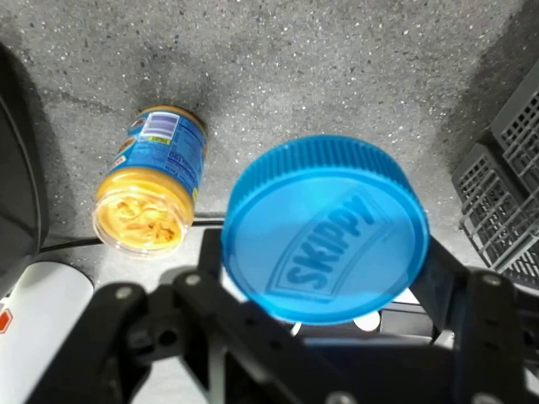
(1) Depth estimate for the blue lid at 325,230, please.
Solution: I'd say 142 mm.
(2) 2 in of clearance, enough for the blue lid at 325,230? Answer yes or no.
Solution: no
